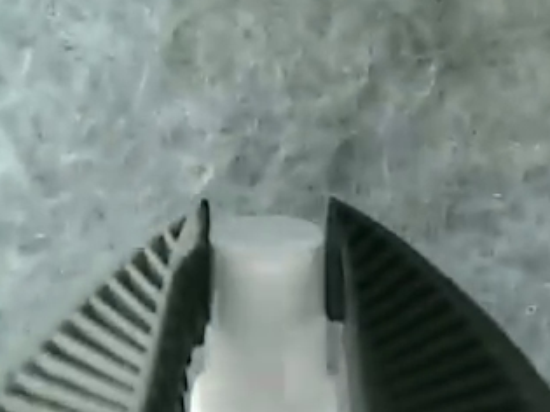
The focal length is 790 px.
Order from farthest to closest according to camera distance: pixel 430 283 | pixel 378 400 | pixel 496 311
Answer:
pixel 496 311
pixel 430 283
pixel 378 400

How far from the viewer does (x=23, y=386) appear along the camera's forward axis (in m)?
0.096

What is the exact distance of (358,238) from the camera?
13.0 cm

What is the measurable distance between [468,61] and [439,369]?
0.099m

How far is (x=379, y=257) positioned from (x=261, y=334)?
0.91 inches

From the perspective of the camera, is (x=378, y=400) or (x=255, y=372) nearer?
(x=378, y=400)

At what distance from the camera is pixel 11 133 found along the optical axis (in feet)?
0.586

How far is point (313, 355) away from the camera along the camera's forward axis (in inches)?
5.20

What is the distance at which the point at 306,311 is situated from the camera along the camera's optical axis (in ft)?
0.429

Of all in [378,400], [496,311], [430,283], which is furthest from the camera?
[496,311]

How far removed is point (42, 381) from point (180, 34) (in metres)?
0.101

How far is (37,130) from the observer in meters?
0.178

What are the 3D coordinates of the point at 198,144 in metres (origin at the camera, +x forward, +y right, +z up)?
(0.178, -0.017, 0.014)

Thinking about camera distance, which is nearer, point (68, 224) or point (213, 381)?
point (213, 381)

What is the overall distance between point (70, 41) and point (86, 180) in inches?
1.26

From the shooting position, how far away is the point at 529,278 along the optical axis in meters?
0.177

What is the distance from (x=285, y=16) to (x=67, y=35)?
5.0 centimetres

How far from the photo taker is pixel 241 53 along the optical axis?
0.178 meters

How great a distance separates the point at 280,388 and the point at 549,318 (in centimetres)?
7.6

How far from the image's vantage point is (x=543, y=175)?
0.582 ft

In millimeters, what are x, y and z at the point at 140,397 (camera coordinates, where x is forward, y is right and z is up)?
(96, -16, -22)

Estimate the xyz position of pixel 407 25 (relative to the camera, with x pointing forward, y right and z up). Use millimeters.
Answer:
(178, 31, 42)

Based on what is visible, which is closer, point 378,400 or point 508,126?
point 378,400
